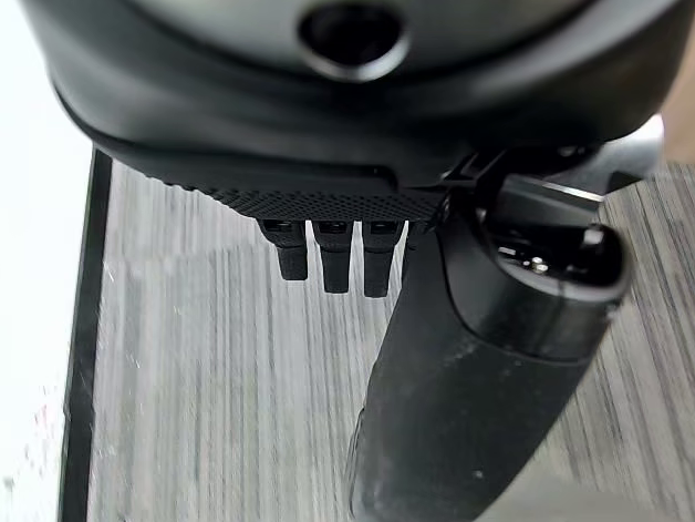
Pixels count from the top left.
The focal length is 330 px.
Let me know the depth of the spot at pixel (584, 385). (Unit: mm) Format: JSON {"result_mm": 512}
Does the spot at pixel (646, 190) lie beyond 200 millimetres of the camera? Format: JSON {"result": true}
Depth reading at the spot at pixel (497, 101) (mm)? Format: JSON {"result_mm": 49}
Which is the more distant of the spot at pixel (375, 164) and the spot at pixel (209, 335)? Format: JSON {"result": "spot at pixel (209, 335)"}
